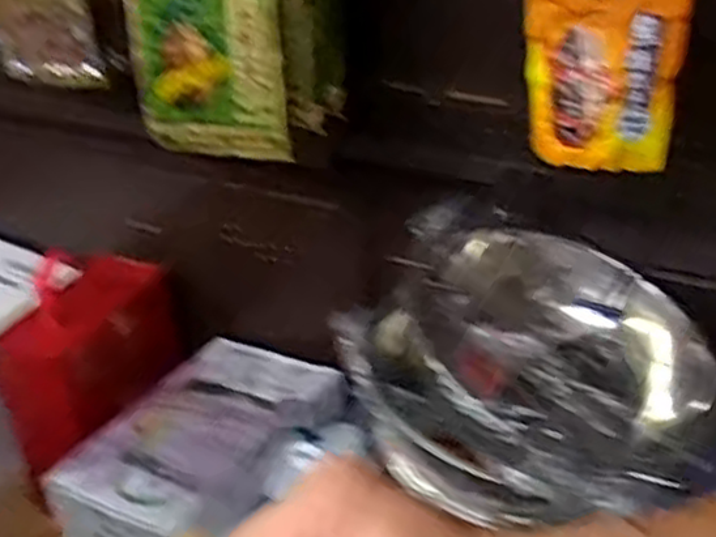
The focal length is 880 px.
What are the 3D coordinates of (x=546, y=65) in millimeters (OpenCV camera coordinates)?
(175, -188, 794)

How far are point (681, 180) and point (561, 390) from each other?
0.270 meters

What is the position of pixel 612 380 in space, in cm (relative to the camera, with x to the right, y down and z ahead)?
(27.8, 12.3, 95.3)

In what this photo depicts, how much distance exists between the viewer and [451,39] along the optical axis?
114.5 centimetres

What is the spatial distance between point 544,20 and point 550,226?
419 millimetres

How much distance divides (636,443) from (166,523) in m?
0.635

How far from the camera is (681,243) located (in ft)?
3.512

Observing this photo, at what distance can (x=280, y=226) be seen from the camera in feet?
4.671

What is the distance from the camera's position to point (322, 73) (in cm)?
100.1

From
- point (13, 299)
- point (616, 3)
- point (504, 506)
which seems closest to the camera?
point (616, 3)

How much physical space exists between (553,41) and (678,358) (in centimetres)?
43.7

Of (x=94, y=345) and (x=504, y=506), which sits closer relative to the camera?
(x=504, y=506)

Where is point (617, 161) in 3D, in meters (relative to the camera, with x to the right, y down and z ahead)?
(0.244, -0.100, 0.804)

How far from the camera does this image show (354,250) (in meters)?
1.468

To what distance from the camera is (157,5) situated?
0.880 m

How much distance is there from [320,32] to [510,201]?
333 millimetres

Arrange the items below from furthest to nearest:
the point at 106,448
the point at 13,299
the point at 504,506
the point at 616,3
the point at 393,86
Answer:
the point at 13,299 > the point at 106,448 > the point at 393,86 > the point at 504,506 > the point at 616,3

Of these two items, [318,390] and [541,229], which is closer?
[541,229]

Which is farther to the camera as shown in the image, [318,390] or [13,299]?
[13,299]

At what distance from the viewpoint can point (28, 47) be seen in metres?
1.188

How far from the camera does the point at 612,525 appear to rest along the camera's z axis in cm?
35.1

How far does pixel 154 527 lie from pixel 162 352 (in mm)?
327

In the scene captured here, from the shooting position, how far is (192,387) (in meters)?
1.423
